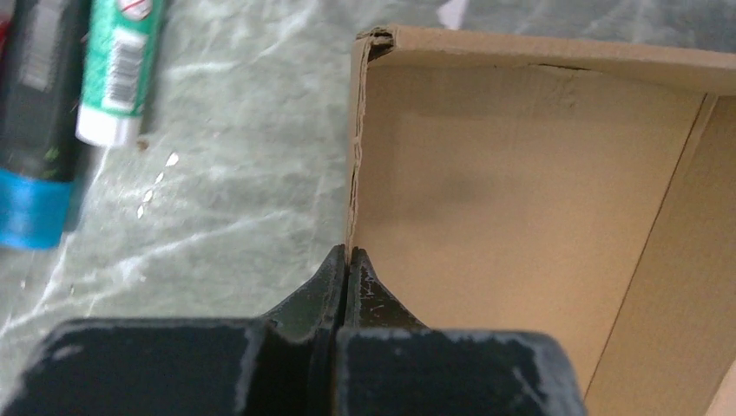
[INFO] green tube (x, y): [117, 65]
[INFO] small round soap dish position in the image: Not in frame.
